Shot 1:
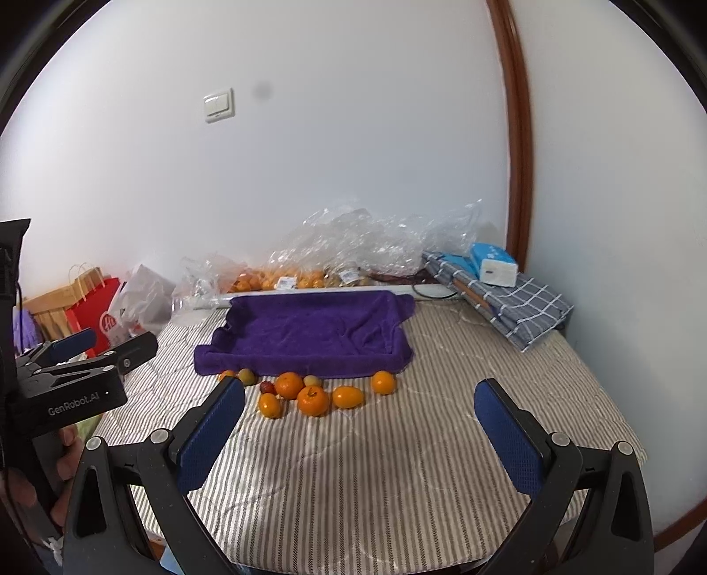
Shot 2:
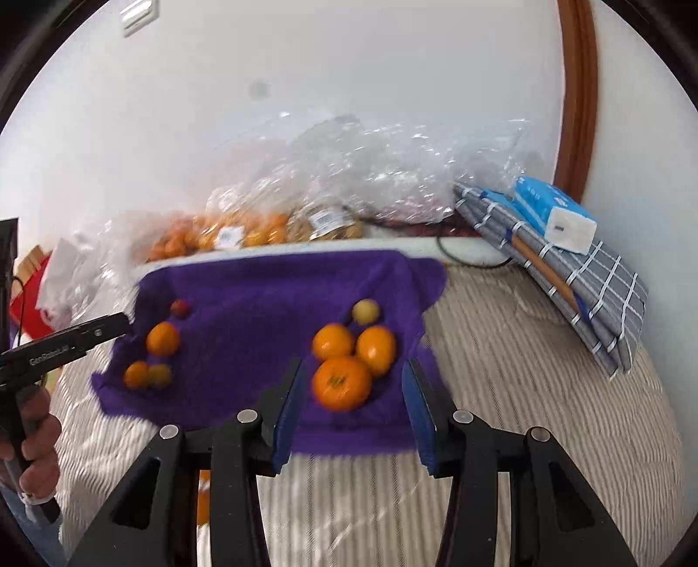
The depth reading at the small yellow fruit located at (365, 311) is 25.8 centimeters.
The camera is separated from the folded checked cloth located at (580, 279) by 20.7 centimeters.
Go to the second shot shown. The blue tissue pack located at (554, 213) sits 26.5 centimeters from the camera.
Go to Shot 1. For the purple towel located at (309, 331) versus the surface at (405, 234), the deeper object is the surface at (405, 234).
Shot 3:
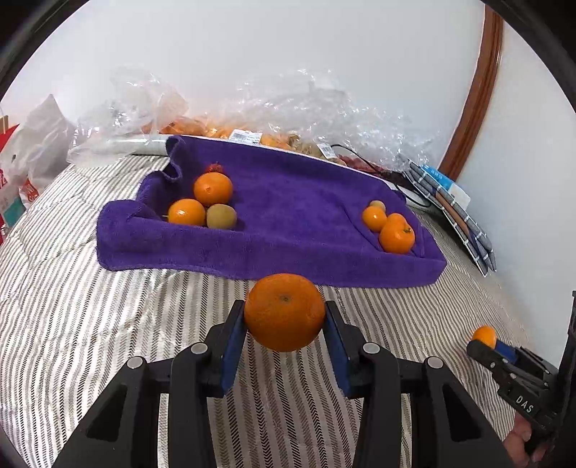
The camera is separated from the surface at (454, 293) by 24.1 centimeters.
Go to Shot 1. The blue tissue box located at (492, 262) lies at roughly 53.9 centimeters from the camera.
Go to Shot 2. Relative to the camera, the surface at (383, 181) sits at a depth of 36.7 centimeters.
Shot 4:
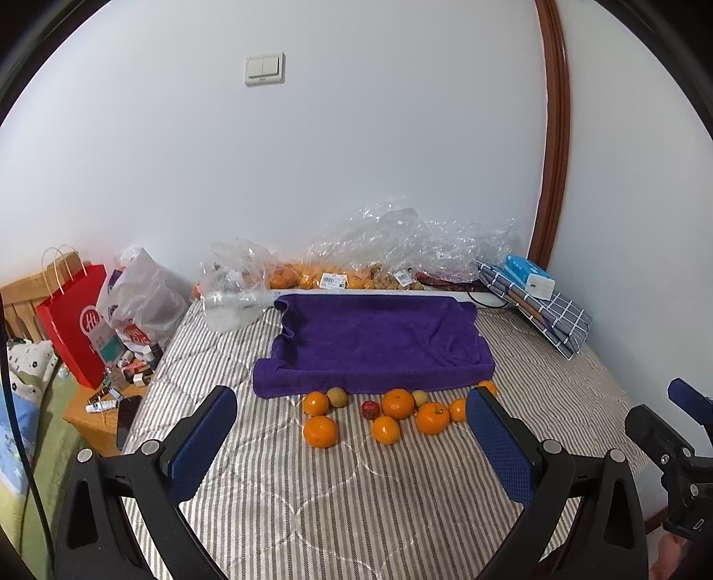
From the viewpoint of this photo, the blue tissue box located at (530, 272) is 55.4 centimeters away.
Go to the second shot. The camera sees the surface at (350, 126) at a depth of 36.4 centimeters.
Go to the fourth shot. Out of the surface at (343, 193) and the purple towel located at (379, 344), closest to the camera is the purple towel located at (379, 344).
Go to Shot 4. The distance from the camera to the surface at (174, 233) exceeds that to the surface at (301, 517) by 36.2 centimeters.
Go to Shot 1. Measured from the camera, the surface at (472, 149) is 61.2 centimeters away.
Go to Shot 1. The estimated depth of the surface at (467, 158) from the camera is 62.4 centimeters.
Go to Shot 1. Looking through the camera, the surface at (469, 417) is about 32.6 centimeters away.
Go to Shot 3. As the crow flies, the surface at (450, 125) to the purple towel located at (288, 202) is 66.9 centimeters.
